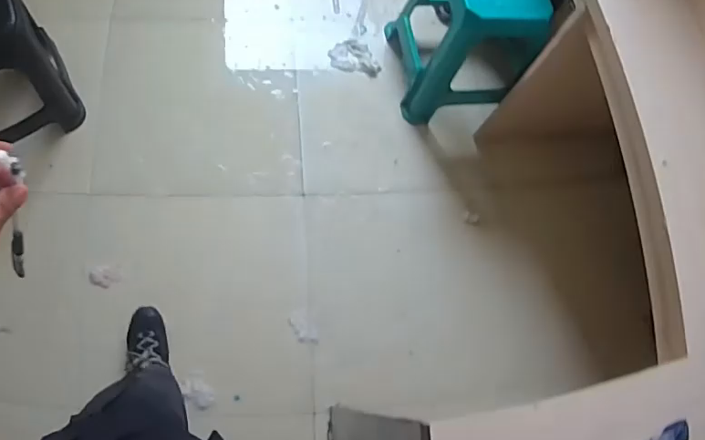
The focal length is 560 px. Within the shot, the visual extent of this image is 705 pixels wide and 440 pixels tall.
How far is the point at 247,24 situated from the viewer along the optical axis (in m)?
1.669

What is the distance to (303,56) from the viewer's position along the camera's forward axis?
5.549 ft

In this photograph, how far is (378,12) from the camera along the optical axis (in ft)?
5.882

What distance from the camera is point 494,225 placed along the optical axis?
1582 millimetres

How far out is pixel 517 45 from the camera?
1529 mm

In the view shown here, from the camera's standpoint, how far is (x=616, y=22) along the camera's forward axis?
988 mm

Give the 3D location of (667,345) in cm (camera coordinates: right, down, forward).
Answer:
(57.0, 25.2, 88.2)

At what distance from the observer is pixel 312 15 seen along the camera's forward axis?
174.1cm

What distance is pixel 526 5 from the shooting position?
1308 mm

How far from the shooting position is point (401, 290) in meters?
1.524
